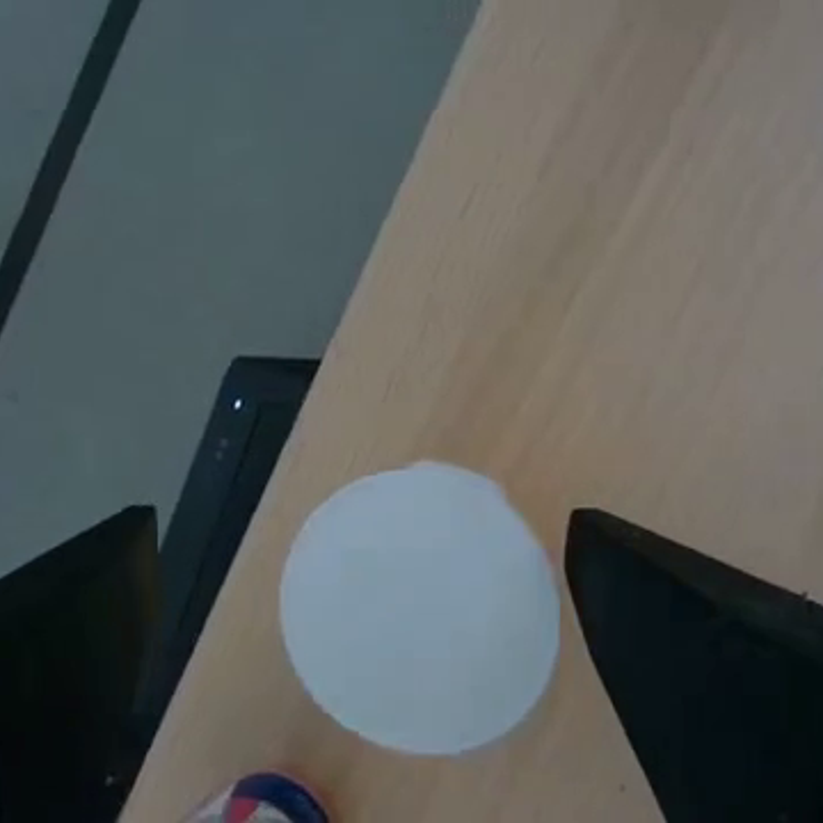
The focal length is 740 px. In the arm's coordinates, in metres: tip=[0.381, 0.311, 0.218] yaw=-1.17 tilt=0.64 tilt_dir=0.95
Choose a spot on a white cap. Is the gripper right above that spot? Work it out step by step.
White cap: pixel (421, 606)
Where the gripper would land: (389, 547)
Error right in the image: about 0.005 m
Error up in the image: about -0.009 m
Image right, in the arm's axes = (cos(yaw), sin(yaw)) = (cos(-1.17), sin(-1.17)) = (0.390, -0.921)
Image up, in the arm's axes = (-sin(yaw), cos(yaw)) = (0.921, 0.390)
Move = error right * image right + error up * image up = 0.005 * (0.390, -0.921) + (-0.009) * (0.921, 0.390) = (-0.006, -0.008) m
Target = tip + move = (0.381, 0.311) + (-0.006, -0.008) = (0.375, 0.303) m
Length of the move = sqrt((-0.006)^2 + (-0.008)^2) = 0.010 m
Lined up (within 0.02 m)? 0.010 < 0.02, so yes
